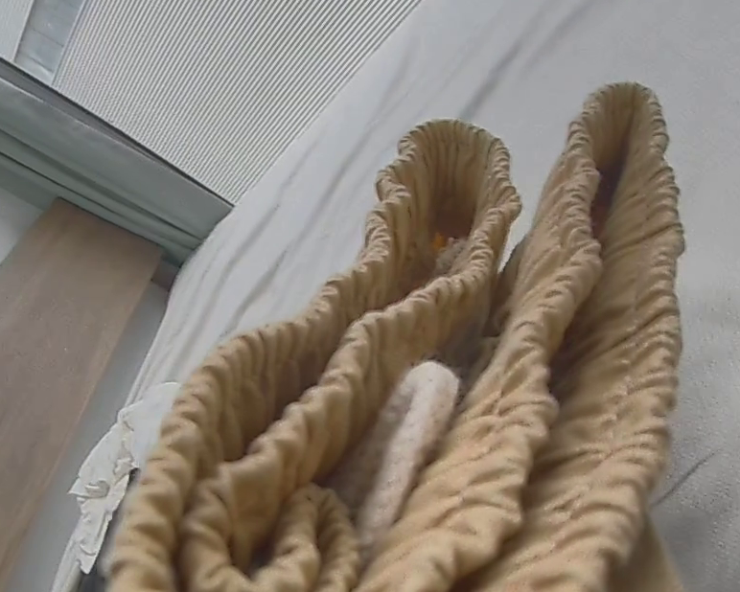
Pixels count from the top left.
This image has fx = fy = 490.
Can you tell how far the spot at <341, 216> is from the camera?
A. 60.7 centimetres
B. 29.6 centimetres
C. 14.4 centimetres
A. 60.7 centimetres
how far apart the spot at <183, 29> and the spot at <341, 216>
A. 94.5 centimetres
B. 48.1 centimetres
A. 94.5 centimetres
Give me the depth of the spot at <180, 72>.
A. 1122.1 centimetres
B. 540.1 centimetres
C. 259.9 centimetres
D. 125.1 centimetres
D. 125.1 centimetres
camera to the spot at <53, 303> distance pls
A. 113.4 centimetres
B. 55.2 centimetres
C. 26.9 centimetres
A. 113.4 centimetres
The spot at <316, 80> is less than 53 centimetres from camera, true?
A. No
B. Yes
A. No
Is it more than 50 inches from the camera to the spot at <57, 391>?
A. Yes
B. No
B. No
